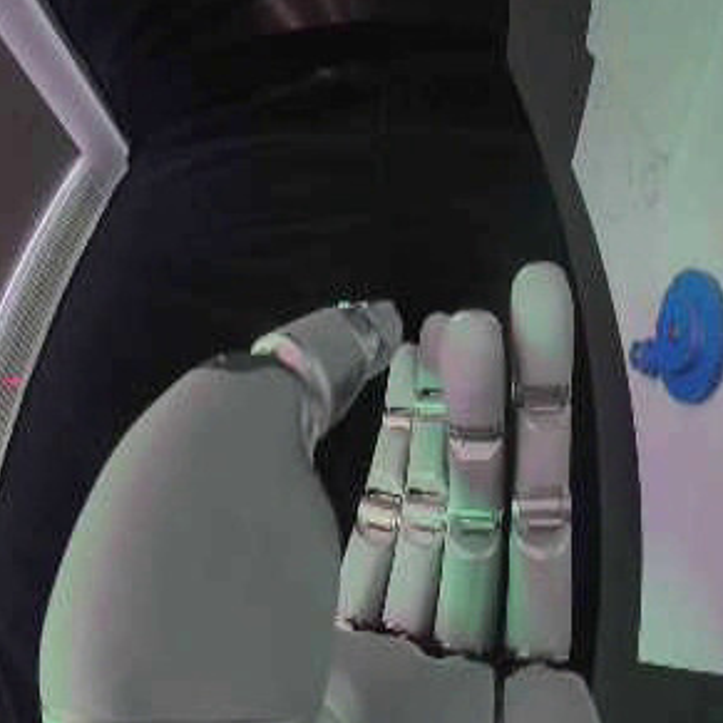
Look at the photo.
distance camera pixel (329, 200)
About 33.9 inches.

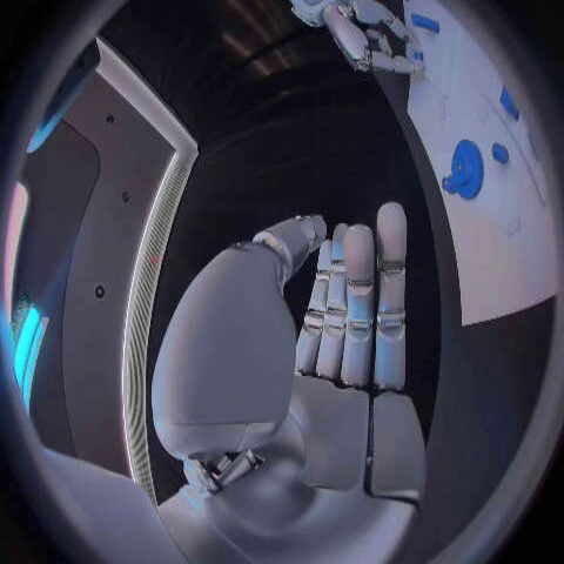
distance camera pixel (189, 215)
About 42.3 inches.

